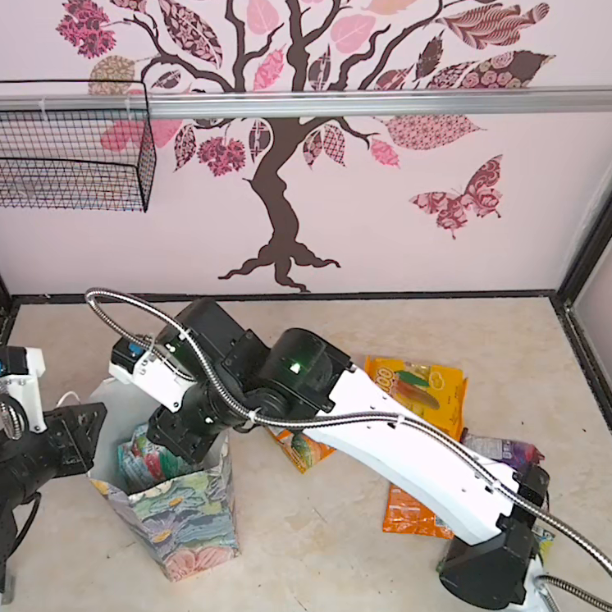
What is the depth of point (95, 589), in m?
0.866
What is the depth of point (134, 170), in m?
0.834
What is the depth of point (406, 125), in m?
1.010
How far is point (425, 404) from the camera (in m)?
0.993
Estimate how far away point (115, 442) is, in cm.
83.3
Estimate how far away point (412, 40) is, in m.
0.890
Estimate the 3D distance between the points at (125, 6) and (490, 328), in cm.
85.8
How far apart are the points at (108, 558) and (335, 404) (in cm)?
55.3
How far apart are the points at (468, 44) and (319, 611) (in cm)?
86.7
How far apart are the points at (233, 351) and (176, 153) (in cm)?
61.5
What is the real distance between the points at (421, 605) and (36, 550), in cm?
57.7
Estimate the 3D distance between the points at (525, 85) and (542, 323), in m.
0.476
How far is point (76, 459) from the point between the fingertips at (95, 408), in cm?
11.0
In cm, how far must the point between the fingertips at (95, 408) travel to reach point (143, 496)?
12.0
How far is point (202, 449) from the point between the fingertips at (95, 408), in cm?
15.7
